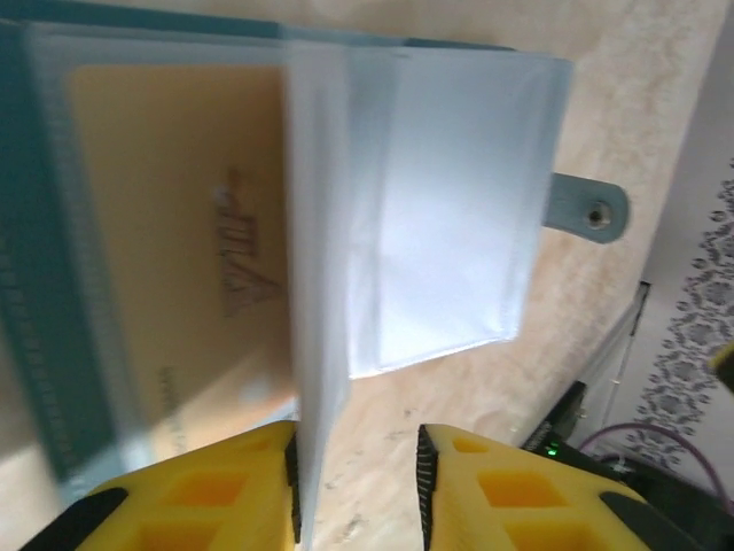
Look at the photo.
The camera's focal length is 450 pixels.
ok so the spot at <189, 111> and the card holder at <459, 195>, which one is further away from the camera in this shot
the card holder at <459, 195>
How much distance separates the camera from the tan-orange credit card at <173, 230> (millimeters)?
around 84 mm
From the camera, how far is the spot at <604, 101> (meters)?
around 0.247 m
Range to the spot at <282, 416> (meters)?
around 0.126 m
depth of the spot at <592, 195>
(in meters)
around 0.162 m
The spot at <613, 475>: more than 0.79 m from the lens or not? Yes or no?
no
